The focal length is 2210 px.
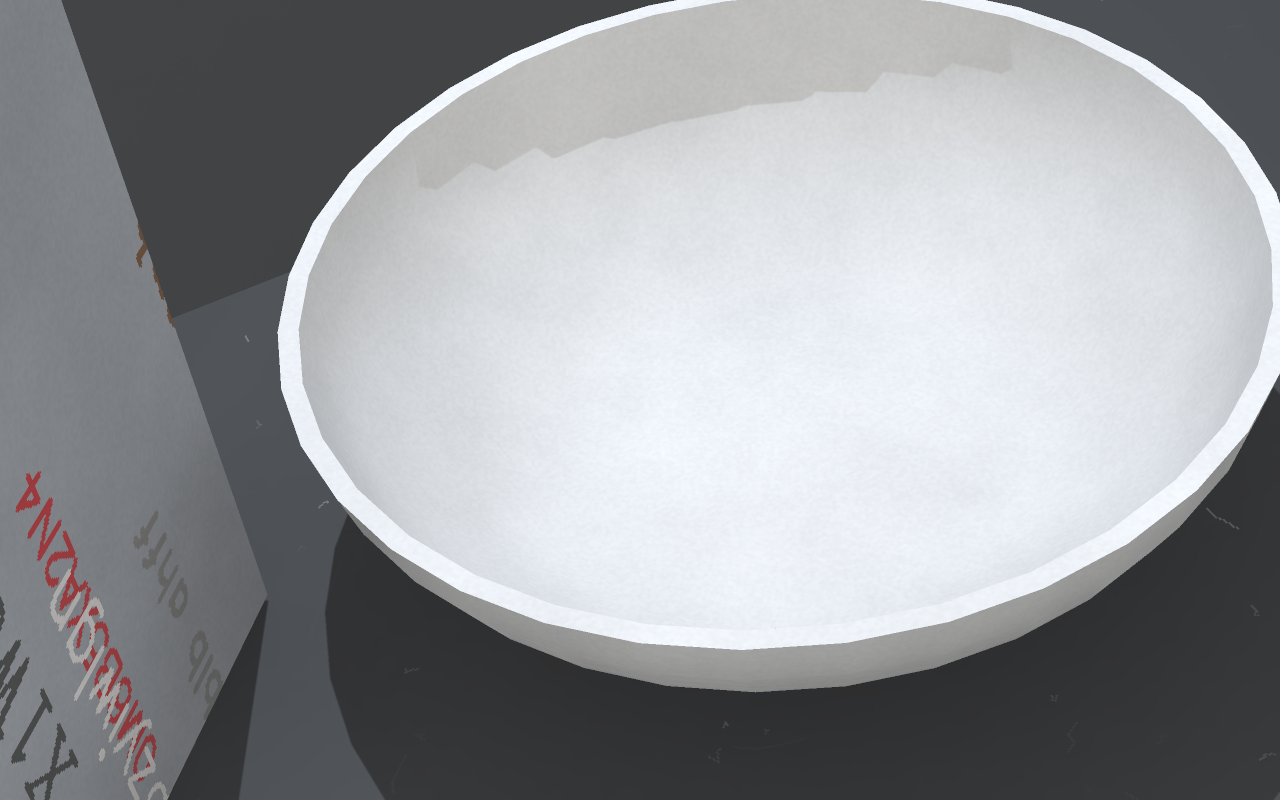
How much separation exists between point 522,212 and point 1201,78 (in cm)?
12.7

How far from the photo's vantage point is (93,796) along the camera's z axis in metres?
0.280

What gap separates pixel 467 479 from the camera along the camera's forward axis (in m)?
0.325

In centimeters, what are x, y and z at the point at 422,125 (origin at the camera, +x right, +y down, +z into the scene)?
(-3.4, -4.3, 34.5)

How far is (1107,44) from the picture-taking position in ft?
1.111

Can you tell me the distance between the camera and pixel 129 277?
0.278 metres

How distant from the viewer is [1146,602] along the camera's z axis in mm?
307

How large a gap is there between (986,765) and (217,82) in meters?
0.499

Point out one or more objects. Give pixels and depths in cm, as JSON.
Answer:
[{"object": "bowl", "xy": [786, 334], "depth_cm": 35.0}]

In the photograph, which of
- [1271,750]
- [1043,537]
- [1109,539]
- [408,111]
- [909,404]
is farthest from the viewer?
[408,111]

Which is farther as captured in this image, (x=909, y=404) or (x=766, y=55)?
(x=766, y=55)

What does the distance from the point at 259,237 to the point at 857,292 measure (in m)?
0.451

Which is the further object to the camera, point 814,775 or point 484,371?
point 484,371

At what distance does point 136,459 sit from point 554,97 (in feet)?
0.351

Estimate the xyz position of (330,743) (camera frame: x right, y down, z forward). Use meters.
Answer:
(-0.043, 0.047, 0.305)

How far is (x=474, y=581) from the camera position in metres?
0.273

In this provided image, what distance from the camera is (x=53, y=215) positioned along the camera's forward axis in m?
0.259

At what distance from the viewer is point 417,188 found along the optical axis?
34.6 cm
